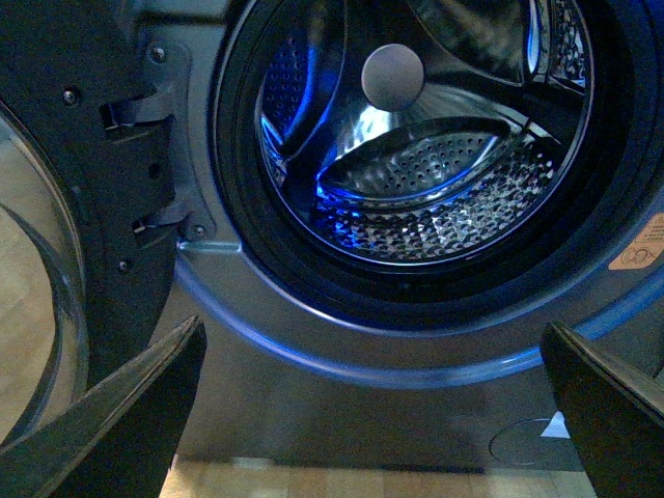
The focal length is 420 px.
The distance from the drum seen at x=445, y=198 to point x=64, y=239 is 24.1 inches.
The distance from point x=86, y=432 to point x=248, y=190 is 12.4 inches.
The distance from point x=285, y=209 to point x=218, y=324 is 5.4 inches.
